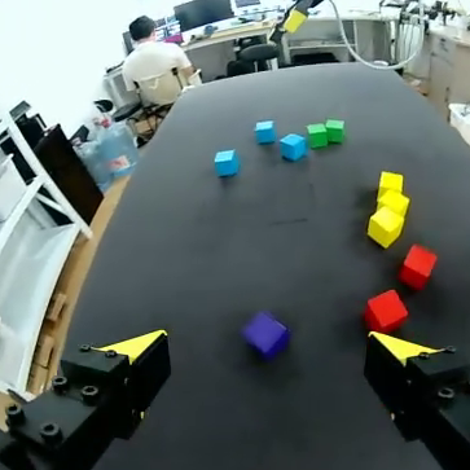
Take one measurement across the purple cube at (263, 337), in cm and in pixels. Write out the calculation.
Real size: about 3.1 cm
Edges: (255, 346), (279, 322)
Size in pixels = sqrt((279 - 255)^2 + (346 - 322)^2) = 34 px
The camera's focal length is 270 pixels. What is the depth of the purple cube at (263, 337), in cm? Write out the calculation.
Depth = focal length * real size / size in pixels = 270 * 3.1 / 34 = 24.6 cm
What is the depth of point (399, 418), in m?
0.065
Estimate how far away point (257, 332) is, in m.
0.238
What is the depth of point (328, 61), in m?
2.381
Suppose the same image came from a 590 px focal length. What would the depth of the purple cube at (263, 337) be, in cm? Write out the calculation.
Depth = focal length * real size / size in pixels = 590 * 3.1 / 34 = 53.8 cm
